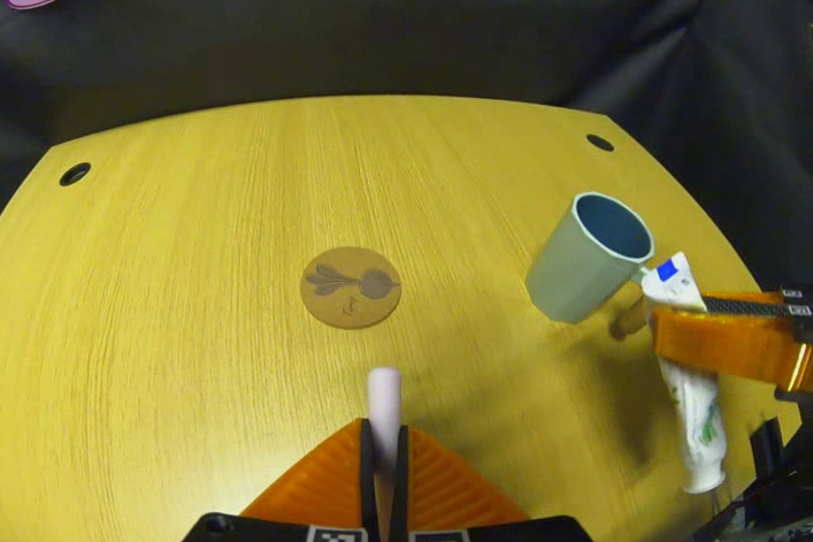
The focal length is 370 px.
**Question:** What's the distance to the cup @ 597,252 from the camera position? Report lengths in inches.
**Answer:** ~7.5 in

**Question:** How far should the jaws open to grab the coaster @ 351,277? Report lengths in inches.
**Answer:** ~2.7 in

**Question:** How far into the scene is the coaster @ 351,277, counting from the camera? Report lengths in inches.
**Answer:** ~9.8 in

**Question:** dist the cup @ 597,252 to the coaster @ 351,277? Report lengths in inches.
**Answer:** ~6.3 in

